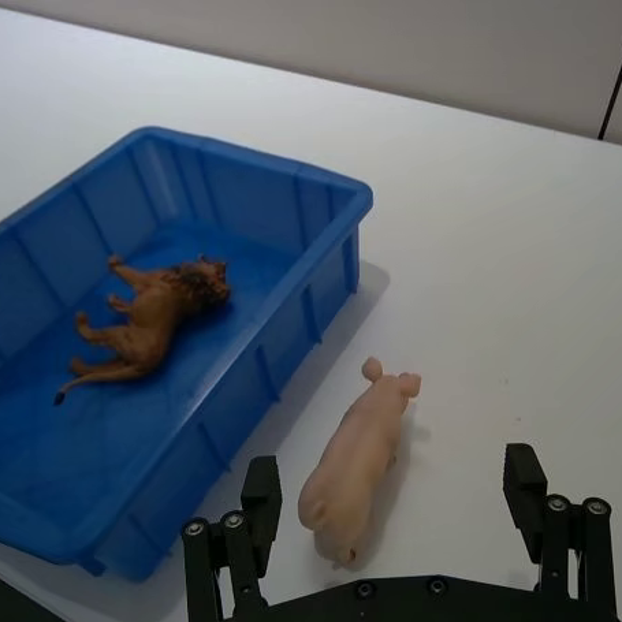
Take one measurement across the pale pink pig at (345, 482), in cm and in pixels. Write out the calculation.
Real size ≈ 8.9 cm
Edges: (321, 548), (387, 373)
Apparent size = sqrt((387 - 321)^2 + (548 - 373)^2) = 187 px
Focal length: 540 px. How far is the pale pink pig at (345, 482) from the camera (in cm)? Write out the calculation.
Depth = focal length * real size / apparent size = 540 * 8.9 / 187 = 25.7 cm
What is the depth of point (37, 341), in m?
0.337
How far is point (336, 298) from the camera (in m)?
0.347
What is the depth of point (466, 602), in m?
0.107
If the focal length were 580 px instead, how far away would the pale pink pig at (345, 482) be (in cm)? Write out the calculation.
Depth = focal length * real size / apparent size = 580 * 8.9 / 187 = 27.6 cm
